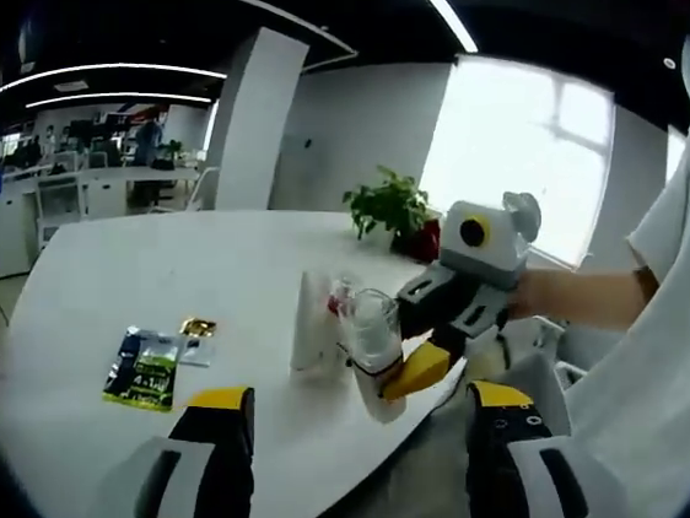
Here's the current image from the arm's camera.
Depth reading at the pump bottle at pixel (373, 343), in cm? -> 13.9
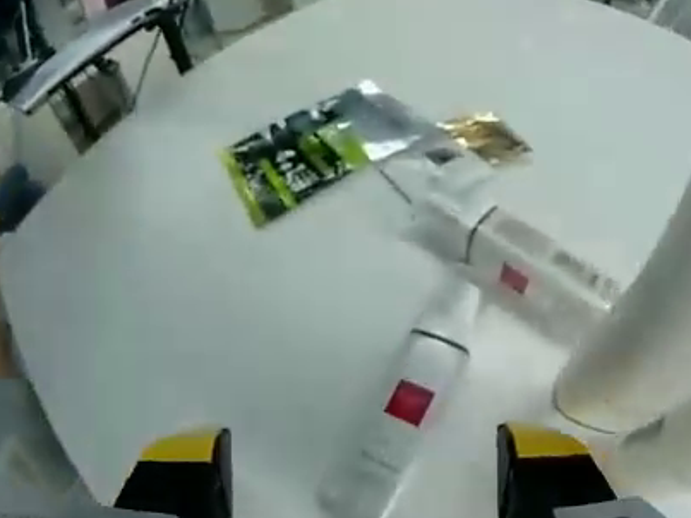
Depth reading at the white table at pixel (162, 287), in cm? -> 22.6
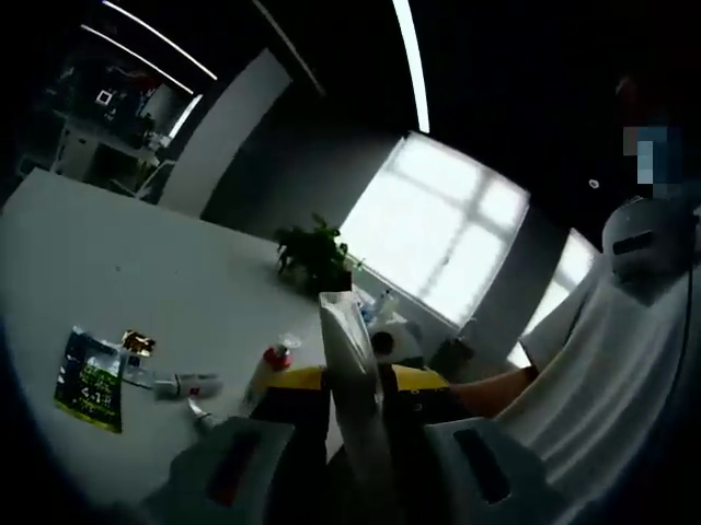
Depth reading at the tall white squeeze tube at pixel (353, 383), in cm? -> 10.1
